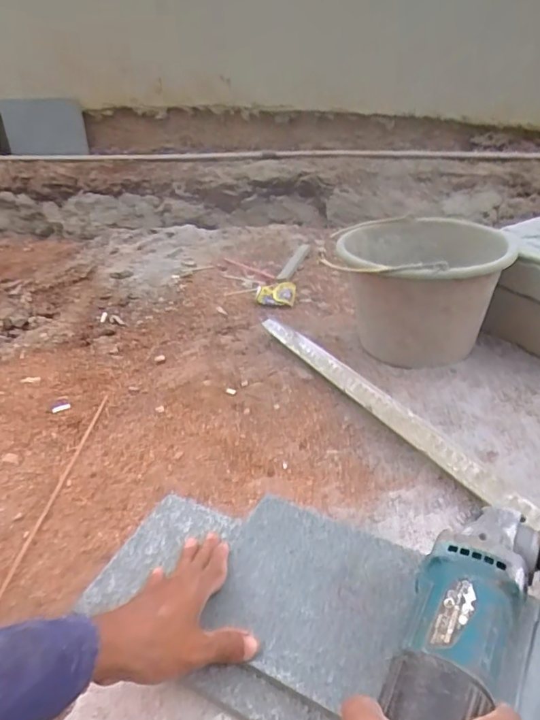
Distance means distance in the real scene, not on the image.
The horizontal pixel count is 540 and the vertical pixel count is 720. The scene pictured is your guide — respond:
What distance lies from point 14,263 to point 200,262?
81.5 centimetres

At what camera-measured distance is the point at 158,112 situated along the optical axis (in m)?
2.436

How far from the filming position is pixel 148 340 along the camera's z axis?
1.138 m

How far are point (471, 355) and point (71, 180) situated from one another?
233.1cm

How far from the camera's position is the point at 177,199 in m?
2.438

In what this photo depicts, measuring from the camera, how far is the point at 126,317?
125.3 centimetres

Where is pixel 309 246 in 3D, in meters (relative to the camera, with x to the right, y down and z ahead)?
(0.111, -0.323, 1.455)

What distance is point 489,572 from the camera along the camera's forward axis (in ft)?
1.134

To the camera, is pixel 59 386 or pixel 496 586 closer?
pixel 496 586

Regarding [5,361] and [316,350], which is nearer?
[316,350]

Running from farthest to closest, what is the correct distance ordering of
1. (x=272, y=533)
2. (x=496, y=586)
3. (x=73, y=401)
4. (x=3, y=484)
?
(x=73, y=401) > (x=3, y=484) > (x=272, y=533) > (x=496, y=586)

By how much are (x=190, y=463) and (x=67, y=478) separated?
18.5 centimetres

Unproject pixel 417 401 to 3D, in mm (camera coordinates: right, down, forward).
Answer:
(229, 65, 794)

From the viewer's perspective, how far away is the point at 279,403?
835mm

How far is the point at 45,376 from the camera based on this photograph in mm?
1036

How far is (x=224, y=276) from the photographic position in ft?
4.574

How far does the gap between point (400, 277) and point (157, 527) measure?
1.607ft

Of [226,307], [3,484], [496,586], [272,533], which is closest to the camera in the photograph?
[496,586]

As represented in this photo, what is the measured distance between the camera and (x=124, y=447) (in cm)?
81.3

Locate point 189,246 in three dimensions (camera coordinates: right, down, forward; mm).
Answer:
(-254, -359, 1610)

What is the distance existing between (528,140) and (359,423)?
73.92 inches

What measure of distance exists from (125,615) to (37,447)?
21.83 inches

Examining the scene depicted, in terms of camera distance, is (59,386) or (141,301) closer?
(59,386)
